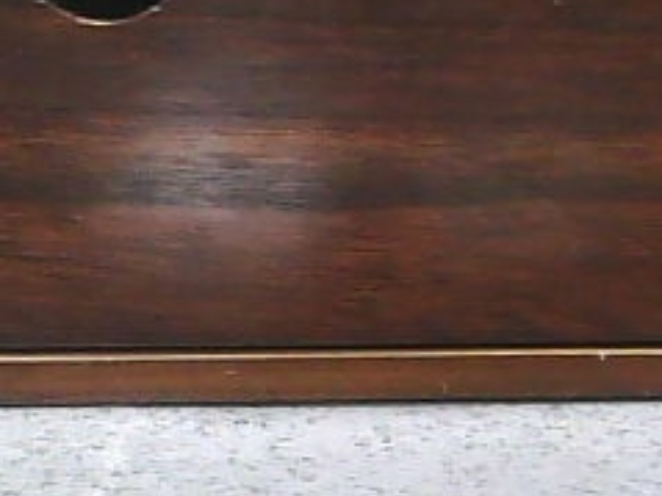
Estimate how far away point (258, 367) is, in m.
0.345
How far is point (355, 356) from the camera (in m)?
0.345
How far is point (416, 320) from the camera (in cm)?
34.0
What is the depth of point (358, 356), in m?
0.345
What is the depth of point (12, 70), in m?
0.317
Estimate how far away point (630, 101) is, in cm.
31.9
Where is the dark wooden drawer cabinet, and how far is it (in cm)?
(558, 92), 31.8 cm
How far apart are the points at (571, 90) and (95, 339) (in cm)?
13.1
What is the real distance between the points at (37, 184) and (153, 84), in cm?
3.7
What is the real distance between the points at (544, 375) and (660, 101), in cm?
7.2
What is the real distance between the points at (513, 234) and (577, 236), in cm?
1.5
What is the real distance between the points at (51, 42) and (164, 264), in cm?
5.7
